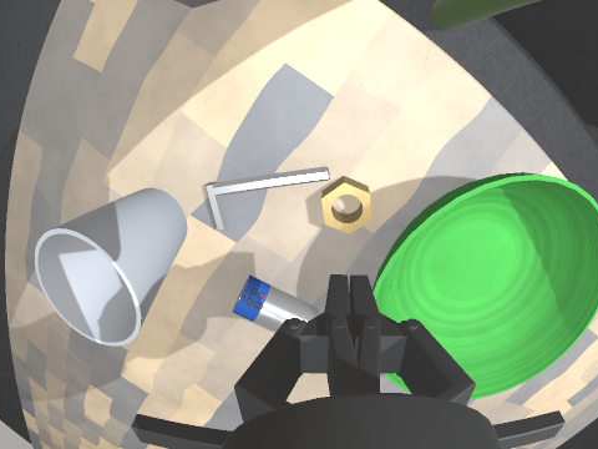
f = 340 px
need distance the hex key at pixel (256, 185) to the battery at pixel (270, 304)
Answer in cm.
Around 8.9 cm.
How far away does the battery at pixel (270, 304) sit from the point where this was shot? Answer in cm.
Around 24.6 cm.
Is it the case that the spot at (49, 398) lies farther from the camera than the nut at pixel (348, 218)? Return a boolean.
True
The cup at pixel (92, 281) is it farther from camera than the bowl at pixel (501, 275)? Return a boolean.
False
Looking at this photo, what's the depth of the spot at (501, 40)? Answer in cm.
Around 68.7 cm.
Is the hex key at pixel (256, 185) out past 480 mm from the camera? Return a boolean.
False
